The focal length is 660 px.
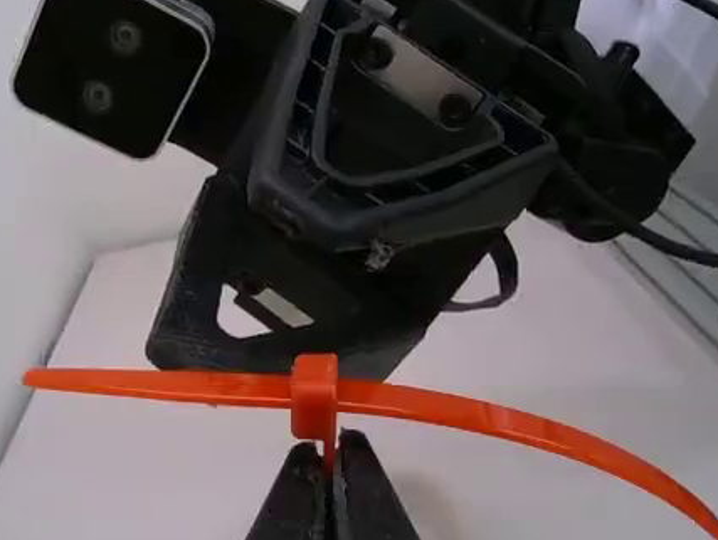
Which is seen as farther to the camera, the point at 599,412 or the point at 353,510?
the point at 599,412

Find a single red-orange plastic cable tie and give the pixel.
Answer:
(315, 394)

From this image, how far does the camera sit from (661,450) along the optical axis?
521mm

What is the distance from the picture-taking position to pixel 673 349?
24.16 inches

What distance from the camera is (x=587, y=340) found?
64.3cm

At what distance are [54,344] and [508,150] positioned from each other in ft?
2.597

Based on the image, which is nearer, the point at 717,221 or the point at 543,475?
the point at 543,475

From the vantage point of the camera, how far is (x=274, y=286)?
16.2 centimetres

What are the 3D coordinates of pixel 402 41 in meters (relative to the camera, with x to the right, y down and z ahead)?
(0.010, -0.050, 0.142)

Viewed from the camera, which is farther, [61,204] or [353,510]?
[61,204]

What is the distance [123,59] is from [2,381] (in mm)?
617

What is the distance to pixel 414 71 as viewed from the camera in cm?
14.4

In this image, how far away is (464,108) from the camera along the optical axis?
14.3 cm

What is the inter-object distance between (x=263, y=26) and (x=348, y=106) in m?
0.057

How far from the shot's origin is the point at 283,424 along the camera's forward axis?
611 mm

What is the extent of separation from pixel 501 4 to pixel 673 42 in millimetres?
85

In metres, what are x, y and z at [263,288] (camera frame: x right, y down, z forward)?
(-0.024, 0.005, 0.165)

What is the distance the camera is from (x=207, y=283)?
0.410 feet
